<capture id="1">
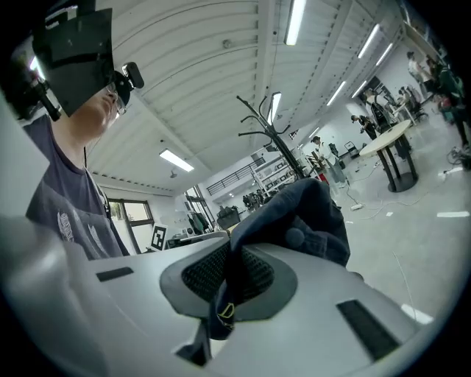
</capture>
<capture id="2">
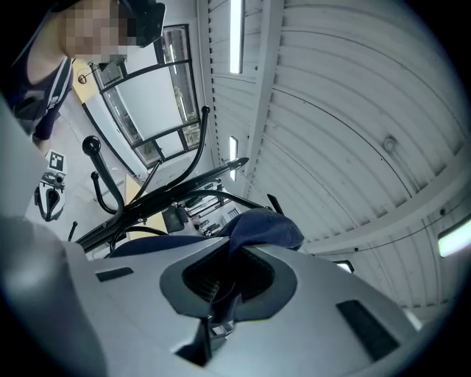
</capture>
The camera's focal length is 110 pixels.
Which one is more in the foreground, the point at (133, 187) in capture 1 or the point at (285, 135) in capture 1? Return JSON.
{"value": "point at (133, 187) in capture 1"}
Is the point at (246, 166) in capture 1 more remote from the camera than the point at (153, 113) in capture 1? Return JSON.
{"value": true}
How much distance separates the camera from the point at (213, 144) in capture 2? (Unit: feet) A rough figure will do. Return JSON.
{"value_ft": 12}
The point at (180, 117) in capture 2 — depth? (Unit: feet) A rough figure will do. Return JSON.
{"value_ft": 9}
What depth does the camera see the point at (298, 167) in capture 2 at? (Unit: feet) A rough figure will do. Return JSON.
{"value_ft": 5}
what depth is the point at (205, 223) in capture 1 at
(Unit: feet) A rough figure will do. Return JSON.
{"value_ft": 15}
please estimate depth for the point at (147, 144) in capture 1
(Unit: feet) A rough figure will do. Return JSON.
{"value_ft": 6}
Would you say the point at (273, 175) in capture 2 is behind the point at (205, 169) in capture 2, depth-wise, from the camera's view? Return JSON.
{"value": false}
